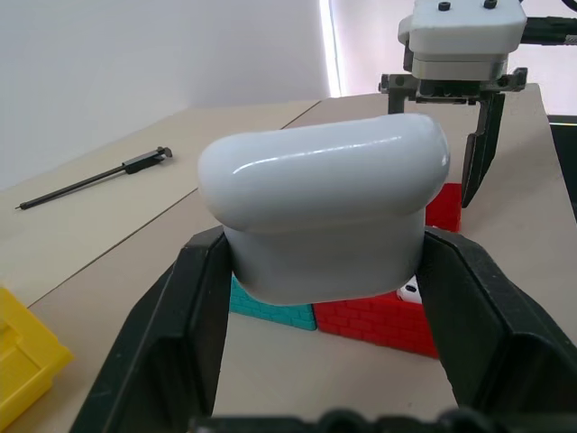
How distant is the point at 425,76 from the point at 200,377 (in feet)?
0.629

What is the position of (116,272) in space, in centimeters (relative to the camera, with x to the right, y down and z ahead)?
(-14.9, 4.6, 30.6)

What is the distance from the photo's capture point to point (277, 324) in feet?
0.724

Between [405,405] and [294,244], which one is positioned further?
[405,405]

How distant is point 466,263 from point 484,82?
0.573 feet

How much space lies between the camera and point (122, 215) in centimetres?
40.9

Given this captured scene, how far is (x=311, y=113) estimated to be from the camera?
66.3cm

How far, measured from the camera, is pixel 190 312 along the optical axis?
6.6 cm

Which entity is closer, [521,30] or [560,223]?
[521,30]

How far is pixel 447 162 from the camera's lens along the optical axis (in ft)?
0.232

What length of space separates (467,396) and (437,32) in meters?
0.159

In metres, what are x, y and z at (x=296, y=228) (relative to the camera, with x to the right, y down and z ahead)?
(0.002, 0.002, 0.075)

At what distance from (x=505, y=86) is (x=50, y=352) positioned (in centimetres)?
30.6

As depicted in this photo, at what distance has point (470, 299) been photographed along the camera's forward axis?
6.8 centimetres

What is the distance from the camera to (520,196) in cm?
29.8

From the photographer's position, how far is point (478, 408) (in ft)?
0.221

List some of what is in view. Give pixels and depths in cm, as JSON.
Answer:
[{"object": "red tray", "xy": [388, 319], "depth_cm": 18.5}, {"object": "white case", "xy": [325, 217], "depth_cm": 7.2}]

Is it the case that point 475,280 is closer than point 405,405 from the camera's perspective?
Yes
